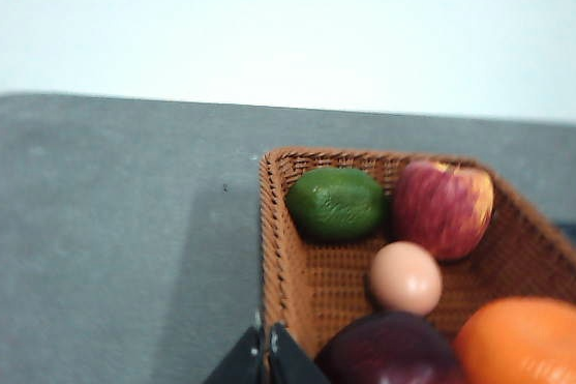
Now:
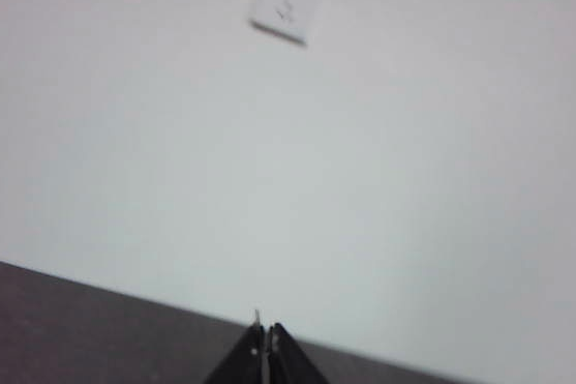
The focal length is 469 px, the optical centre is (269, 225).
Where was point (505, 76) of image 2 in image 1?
out of view
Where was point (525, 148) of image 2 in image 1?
out of view
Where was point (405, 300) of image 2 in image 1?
[533, 34]
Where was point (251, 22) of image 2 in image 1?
out of view
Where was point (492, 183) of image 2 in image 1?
out of view
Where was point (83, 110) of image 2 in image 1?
out of view
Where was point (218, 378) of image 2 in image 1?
on the gripper
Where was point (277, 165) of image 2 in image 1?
out of view
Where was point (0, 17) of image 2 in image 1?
out of view
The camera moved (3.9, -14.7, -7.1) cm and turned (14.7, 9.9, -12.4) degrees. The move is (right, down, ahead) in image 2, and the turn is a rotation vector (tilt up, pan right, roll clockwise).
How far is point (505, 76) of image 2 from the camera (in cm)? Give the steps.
In image 1: out of view, so can't triangulate
Estimated depth ≈ 78.3 cm
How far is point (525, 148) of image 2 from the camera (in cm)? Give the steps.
In image 1: out of view, so can't triangulate
Estimated depth ≈ 81.1 cm
